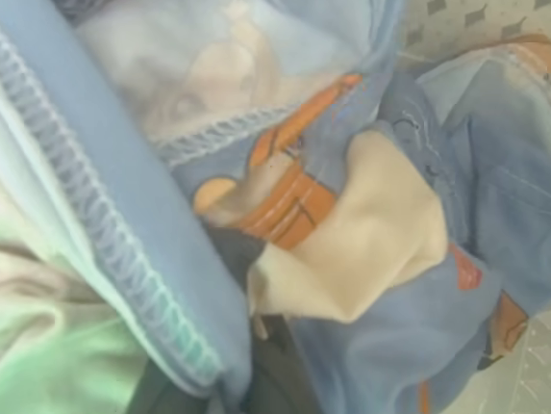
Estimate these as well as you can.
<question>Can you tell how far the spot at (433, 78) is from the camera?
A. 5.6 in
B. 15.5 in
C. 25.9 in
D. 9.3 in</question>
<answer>A</answer>
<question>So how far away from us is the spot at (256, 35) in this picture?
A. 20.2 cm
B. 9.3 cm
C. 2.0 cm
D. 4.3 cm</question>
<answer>B</answer>
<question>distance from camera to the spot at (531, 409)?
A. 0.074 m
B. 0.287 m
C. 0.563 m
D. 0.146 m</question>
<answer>D</answer>
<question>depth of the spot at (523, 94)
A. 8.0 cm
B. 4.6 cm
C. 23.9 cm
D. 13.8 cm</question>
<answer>D</answer>
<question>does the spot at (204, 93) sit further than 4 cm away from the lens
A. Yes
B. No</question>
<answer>A</answer>
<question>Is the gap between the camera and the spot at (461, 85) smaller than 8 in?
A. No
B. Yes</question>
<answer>B</answer>
